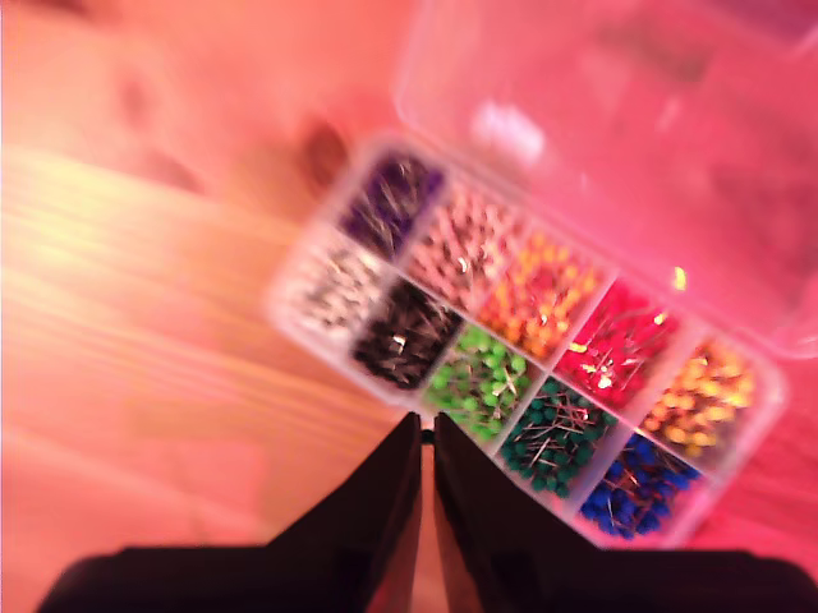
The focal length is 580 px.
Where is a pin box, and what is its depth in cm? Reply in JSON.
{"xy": [594, 332], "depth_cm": 15.9}
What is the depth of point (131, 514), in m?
0.188
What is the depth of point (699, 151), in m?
0.162
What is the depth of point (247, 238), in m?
0.182
